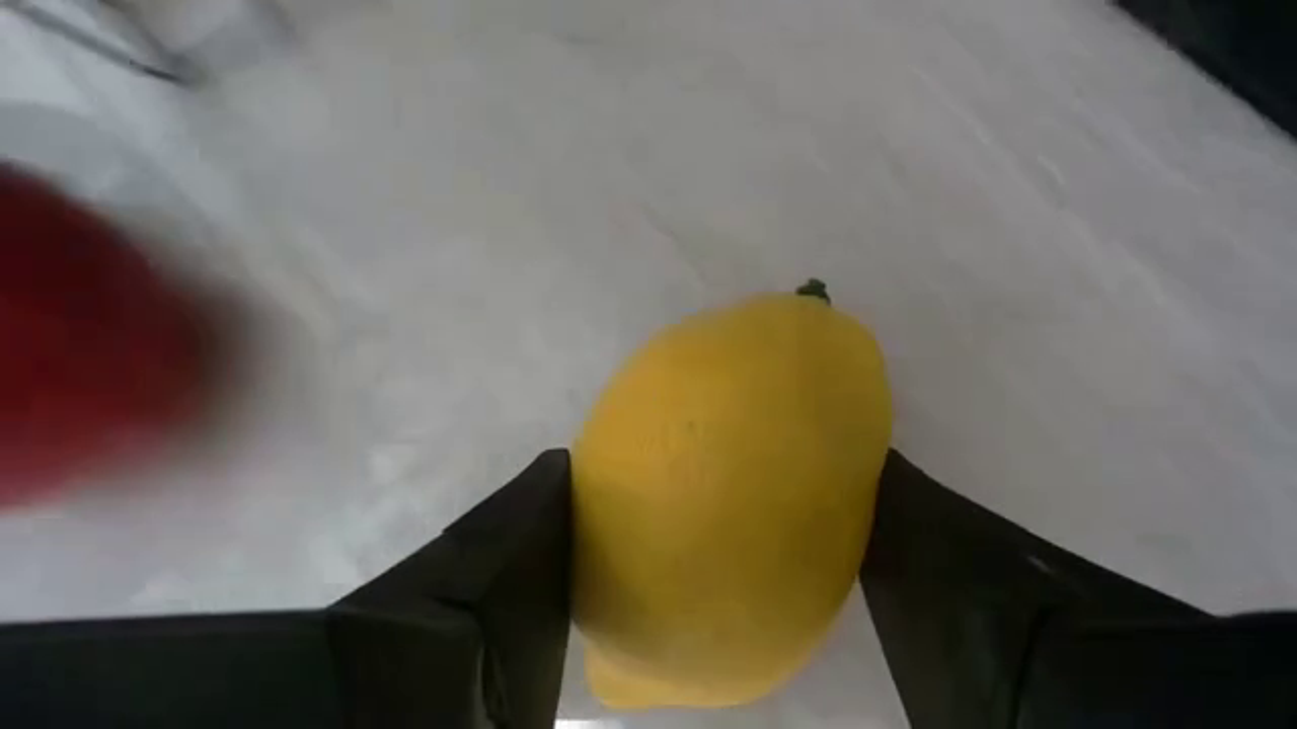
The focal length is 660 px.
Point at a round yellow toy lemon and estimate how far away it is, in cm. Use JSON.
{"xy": [732, 448], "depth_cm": 8.3}
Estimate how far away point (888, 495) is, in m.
0.090
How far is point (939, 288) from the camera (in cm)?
15.4
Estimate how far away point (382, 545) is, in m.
0.143
